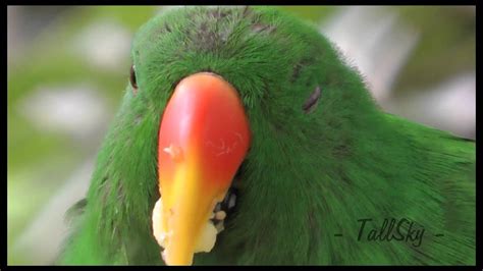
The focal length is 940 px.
How far away from the viewer does the crumb of food @ (203, 238) sit in centimeters? No need to be exact. Just the number.
=> 19
